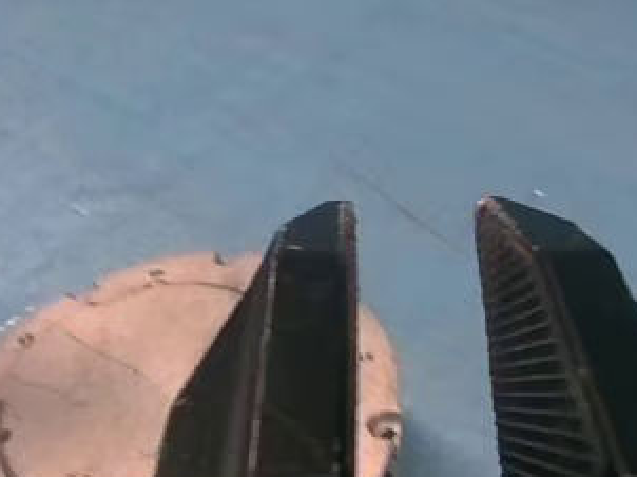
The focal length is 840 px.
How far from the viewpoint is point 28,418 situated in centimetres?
16.0

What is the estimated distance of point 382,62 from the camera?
1.034 feet

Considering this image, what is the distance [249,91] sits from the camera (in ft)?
1.03

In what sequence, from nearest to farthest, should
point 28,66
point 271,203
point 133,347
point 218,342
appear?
point 218,342
point 133,347
point 271,203
point 28,66

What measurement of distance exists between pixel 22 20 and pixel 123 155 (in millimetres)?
122

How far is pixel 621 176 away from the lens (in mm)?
260

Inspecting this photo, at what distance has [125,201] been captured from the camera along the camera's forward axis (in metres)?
0.28

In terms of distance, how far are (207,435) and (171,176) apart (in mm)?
229

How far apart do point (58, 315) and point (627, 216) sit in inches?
6.50

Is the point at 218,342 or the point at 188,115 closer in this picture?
the point at 218,342

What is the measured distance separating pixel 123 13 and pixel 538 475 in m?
0.33

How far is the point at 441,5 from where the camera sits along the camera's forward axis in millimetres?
335

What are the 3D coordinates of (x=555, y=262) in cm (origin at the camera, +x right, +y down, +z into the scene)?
(2.2, 0.2, 8.0)

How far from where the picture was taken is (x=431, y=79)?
30.4 centimetres

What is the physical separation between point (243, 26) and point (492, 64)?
0.352ft

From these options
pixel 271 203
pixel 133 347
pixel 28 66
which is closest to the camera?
pixel 133 347

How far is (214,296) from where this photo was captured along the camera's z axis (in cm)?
17.5

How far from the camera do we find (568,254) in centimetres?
8.1

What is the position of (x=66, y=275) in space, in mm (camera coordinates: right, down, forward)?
(-79, 11, 265)

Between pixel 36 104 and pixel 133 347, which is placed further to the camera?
pixel 36 104

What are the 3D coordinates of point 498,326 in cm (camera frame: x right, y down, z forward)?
(1.9, 0.9, 8.9)

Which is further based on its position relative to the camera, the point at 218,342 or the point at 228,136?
the point at 228,136

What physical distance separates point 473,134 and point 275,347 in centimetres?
22.3
